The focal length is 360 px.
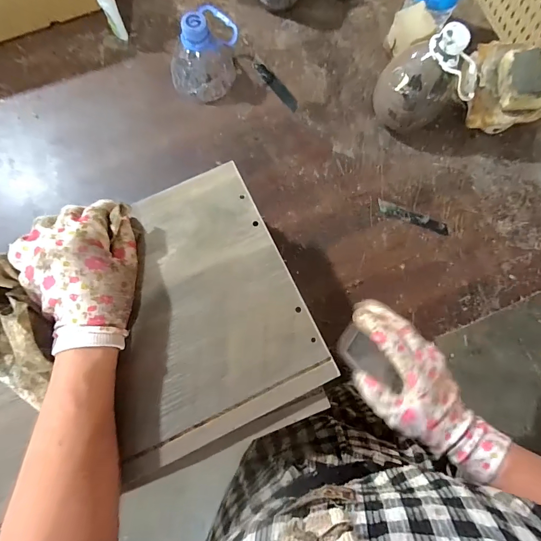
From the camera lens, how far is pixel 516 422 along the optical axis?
3.751ft

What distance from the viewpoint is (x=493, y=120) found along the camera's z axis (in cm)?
45.6

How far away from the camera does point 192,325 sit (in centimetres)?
34.2

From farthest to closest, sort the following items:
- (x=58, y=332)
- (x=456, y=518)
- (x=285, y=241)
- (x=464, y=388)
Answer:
(x=464, y=388) > (x=285, y=241) > (x=58, y=332) > (x=456, y=518)

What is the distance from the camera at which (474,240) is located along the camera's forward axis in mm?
479

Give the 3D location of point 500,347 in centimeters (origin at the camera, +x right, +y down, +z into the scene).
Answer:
(78.1, 26.3, 119.9)

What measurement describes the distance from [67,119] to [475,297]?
606mm

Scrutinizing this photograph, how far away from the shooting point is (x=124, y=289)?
0.316m

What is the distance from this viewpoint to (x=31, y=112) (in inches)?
20.33

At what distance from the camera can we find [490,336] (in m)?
1.207

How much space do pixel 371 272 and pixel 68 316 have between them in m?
0.347

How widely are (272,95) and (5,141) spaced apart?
0.373 meters

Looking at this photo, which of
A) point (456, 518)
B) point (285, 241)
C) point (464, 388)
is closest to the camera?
point (456, 518)

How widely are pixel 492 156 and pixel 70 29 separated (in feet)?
2.048

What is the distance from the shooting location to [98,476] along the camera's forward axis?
0.917ft

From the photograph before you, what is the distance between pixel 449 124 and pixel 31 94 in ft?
1.943

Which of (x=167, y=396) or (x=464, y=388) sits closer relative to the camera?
(x=167, y=396)

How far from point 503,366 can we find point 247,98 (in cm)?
119.7

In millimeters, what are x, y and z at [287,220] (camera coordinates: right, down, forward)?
(23, -66, 479)

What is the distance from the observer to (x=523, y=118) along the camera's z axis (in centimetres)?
45.5

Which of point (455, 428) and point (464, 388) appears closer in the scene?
point (455, 428)

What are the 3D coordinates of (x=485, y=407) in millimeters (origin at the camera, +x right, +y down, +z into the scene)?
(724, 463, 1178)

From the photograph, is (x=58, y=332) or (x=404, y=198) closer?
(x=58, y=332)
